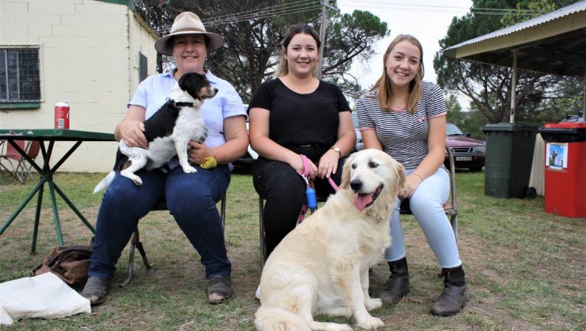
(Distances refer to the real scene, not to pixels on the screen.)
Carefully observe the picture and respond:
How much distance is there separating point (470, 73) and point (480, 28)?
2.62 m

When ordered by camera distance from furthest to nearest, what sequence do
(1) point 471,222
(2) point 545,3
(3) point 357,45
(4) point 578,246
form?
1. (3) point 357,45
2. (2) point 545,3
3. (1) point 471,222
4. (4) point 578,246

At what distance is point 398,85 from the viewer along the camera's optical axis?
2.97m

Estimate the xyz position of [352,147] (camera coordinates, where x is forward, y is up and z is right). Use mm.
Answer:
(3201, 138, 454)

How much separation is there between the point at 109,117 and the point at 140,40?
2242 mm

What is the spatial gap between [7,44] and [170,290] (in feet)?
30.4

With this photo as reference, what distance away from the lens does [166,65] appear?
20.7m

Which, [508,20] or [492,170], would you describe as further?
[508,20]

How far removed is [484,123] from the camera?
2716 cm

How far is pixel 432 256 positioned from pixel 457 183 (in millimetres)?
5919

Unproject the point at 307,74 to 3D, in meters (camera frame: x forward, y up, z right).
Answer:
(3.20, 0.69, 0.11)

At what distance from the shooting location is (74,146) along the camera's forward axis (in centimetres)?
364

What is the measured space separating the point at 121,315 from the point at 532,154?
22.8 ft

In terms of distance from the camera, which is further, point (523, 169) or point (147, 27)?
point (147, 27)

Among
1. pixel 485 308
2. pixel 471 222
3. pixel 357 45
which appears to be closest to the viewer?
pixel 485 308

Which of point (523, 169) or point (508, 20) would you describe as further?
point (508, 20)

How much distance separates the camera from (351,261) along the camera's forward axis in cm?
234

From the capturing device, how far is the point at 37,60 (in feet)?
31.3

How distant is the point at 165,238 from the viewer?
14.4ft

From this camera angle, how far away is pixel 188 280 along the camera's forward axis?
3.15 metres

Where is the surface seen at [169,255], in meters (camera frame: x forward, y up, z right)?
(3.81, -0.81, -1.12)

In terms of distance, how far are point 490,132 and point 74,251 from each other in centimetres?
659

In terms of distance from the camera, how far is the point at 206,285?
304 cm
